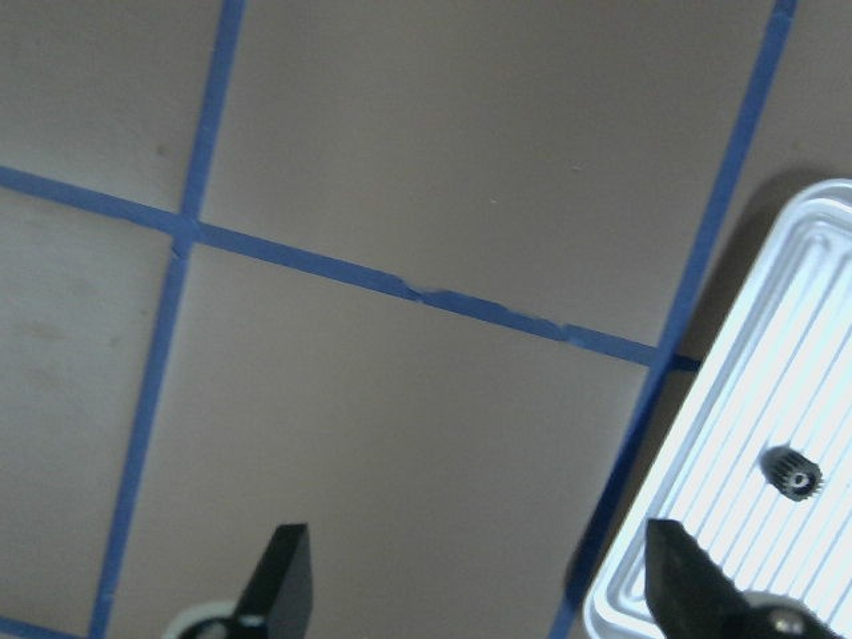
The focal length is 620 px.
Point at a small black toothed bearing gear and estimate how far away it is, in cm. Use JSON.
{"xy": [796, 478], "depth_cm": 30.7}
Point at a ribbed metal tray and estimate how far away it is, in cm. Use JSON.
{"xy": [774, 382], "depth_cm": 30.3}
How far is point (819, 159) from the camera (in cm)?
28.3
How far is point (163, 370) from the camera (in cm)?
30.9
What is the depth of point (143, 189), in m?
0.293
